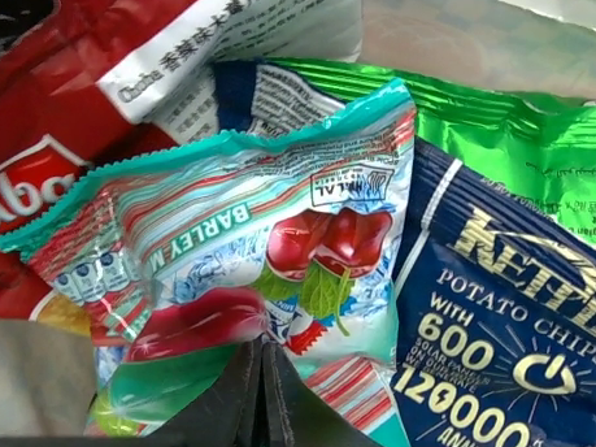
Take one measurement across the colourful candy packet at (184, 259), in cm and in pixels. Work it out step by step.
Physical size ≈ 10.7 cm
Edge pixels: (21, 256), (394, 265)
Size in the image = √((394 − 21)² + (265 − 256)²) = 373 px
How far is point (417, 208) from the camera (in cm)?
12.9
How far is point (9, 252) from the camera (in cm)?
14.8
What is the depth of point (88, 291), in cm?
15.2
